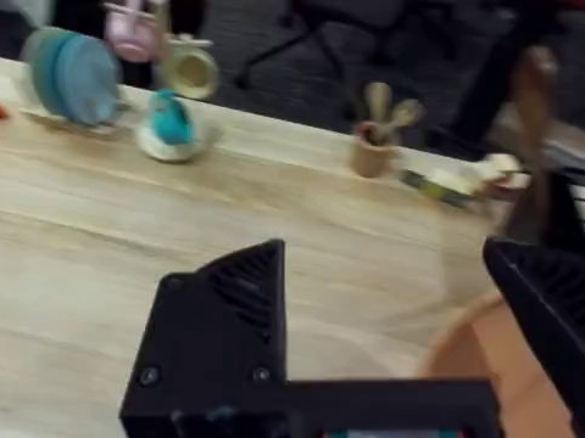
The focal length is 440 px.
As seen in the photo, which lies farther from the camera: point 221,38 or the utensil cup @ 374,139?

Point 221,38 is more distant.

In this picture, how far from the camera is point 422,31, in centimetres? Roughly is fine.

It's roughly 255 cm from the lens.

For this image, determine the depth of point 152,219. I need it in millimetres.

Its depth is about 576 mm.

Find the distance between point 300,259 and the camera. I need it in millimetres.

It's about 564 mm away.

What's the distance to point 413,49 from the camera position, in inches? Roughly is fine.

About 96 in.

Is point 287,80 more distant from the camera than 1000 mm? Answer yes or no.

yes

